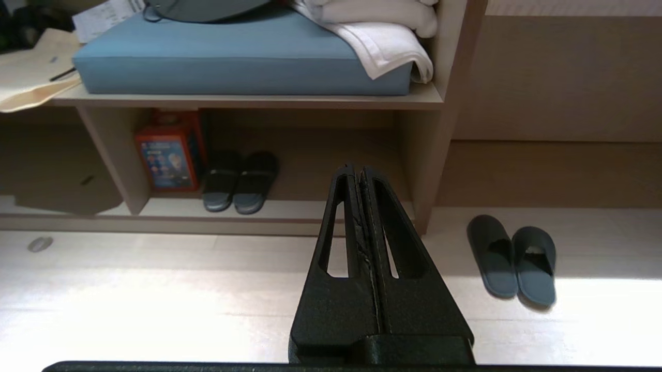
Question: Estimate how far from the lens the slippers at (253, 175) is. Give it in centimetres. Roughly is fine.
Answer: 102 cm.

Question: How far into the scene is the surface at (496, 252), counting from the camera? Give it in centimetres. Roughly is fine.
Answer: 90 cm.

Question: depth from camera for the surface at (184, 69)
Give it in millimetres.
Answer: 695 mm.

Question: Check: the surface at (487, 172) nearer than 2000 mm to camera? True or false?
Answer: True.

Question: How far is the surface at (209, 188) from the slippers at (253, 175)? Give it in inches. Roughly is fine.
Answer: 5 in.

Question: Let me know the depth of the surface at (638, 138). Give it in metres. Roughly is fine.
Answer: 1.32 m.

